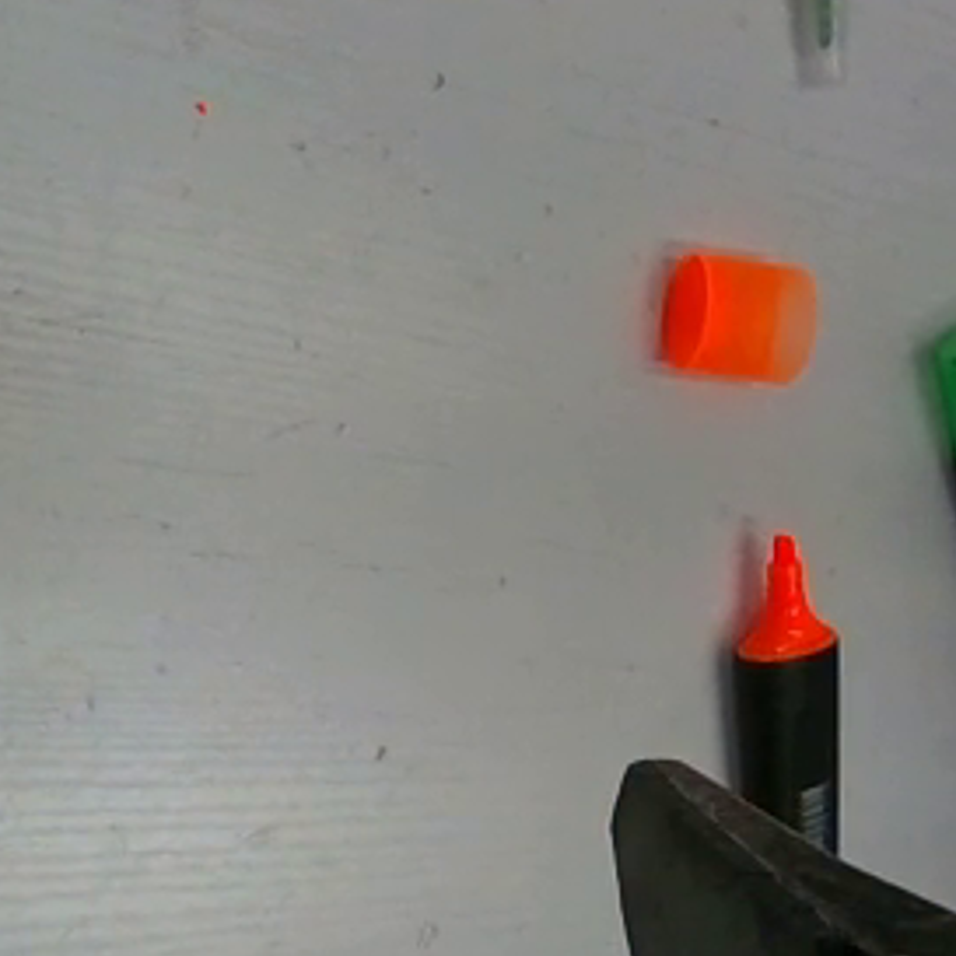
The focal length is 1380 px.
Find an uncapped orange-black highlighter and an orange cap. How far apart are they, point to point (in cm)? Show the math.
Uncapped orange-black highlighter: pixel (793, 698), depth ≈ 32.3 cm
Orange cap: pixel (733, 313), depth ≈ 30.0 cm
Offset across the image ≈ 8.8 cm
Depth offset = 32.3 − 30.0 = 2.3 cm
Total distance = √(offset across the image² + depth offset²) = √(8.8² + 2.3²) = 9.1 cm
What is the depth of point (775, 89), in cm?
31.2
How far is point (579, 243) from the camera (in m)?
0.296
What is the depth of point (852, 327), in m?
0.333
